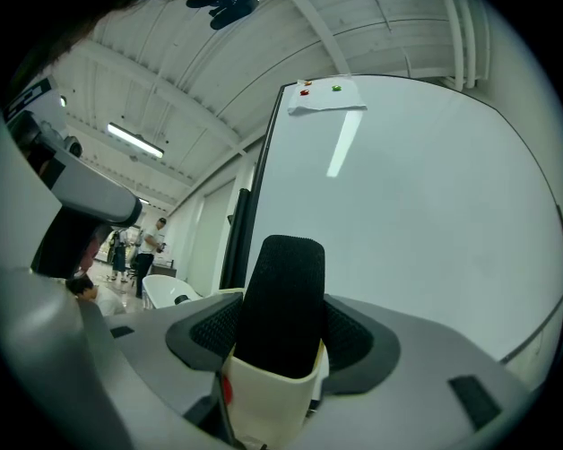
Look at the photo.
Operator: distance from camera to the spot at <295, 301>? Spell it out.
Robot: Nine centimetres
Operator: distance from camera to the eraser near <282, 307>? Spell it out.
Robot: Nine centimetres
Operator: distance from camera to the spot at <316, 296>? Spell it out.
Robot: Nine centimetres
Operator: distance from camera to the spot at <387, 252>? Spell it out.
Robot: Fourteen centimetres
Operator: distance from camera to the spot at <350, 155>? Spell it out.
Robot: Twenty centimetres
Operator: distance from camera to the spot at <242, 116>? Spell it out.
Robot: One hundred fifty-nine centimetres
Operator: Can you see whether the spot at <246, 222> or the spot at <186, 229> is farther from the camera?
Robot: The spot at <186, 229>
